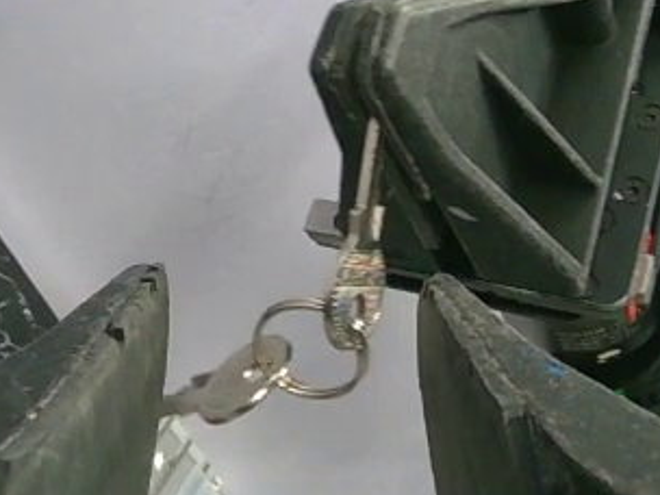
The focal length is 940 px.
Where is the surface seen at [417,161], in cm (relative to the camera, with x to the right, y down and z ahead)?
(1.5, -1.4, 15.6)

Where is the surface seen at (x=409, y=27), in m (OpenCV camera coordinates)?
(0.012, -0.033, 0.139)

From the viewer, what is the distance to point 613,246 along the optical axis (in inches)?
7.69

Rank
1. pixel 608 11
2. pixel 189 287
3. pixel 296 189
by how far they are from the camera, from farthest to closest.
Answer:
pixel 189 287
pixel 296 189
pixel 608 11

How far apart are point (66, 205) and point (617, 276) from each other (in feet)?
2.28

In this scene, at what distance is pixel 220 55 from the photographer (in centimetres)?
74.1

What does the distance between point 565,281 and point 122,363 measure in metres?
0.10

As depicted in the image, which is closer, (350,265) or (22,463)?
(22,463)

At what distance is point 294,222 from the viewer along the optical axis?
0.78 metres

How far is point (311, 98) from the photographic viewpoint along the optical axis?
0.74 m

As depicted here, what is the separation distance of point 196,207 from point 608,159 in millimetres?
622

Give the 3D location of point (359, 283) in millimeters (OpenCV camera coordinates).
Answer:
(5, 5, 148)

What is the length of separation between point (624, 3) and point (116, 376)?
0.15 m

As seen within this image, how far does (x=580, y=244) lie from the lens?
19.2cm

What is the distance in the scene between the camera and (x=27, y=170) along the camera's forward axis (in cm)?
81.9

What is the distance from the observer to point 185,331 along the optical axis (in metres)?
0.84

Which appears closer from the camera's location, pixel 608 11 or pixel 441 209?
pixel 441 209

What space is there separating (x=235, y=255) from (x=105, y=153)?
0.14 meters

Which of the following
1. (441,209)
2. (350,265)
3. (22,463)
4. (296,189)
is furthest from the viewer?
(296,189)

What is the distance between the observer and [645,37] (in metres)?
0.23

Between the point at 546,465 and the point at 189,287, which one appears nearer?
the point at 546,465

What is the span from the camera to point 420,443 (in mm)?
845

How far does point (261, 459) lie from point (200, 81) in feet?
1.19
